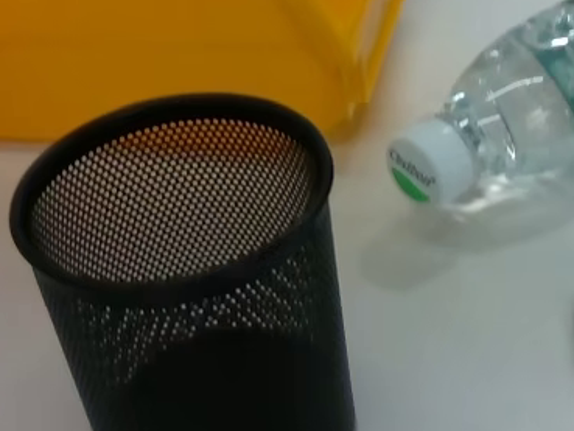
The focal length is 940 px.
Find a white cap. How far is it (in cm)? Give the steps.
Pixel: (433, 165)
Opposite edges: (409, 130), (456, 201)
Span in the image = sqrt((456 - 409)^2 + (201 - 130)^2) = 85 px
Physical span: about 3.1 cm
Depth = focal length * physical span / span in the image = 940 * 3.1 / 85 = 34.3 cm
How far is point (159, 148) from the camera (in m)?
0.274
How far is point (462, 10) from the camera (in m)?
0.504
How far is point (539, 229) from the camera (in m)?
0.359
